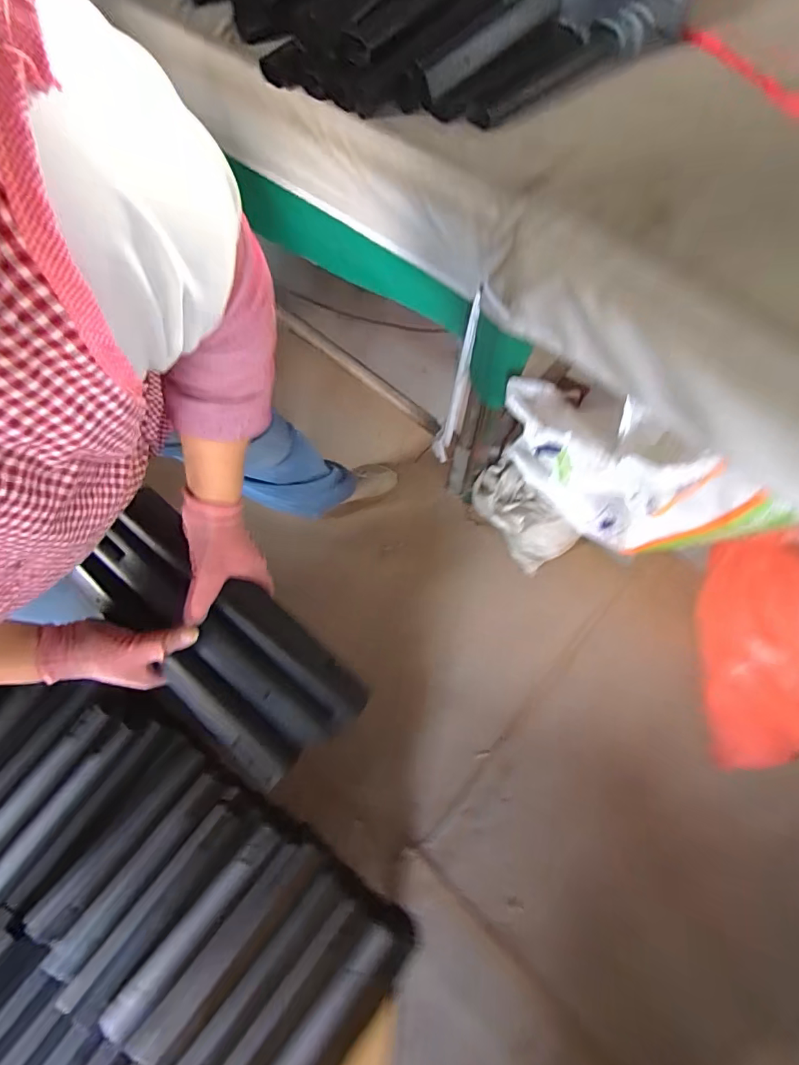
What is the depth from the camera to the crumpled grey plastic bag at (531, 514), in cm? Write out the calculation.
Opposite edges: (480, 473), (557, 558)
Physical size across the view ≈ 26.6 cm
Size in the image = √((557 − 480)² + (558 − 473)²) = 115 px
Focal length ≈ 470 px
Distance = focal length × physical size ÷ size in the image = 470 × 26.6 ÷ 115 = 108.7 cm
